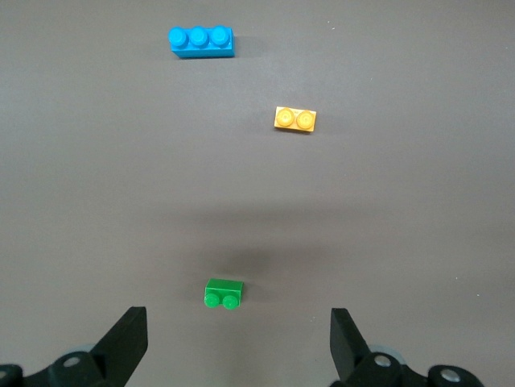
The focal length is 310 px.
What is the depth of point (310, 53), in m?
0.50
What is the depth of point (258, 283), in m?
0.58
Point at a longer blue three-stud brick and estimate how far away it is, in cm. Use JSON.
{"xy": [197, 42], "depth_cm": 46.2}
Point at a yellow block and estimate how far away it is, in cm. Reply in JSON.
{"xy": [290, 118], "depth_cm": 47.4}
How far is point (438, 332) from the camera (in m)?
0.58
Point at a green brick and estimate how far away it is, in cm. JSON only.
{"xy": [224, 292], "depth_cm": 54.7}
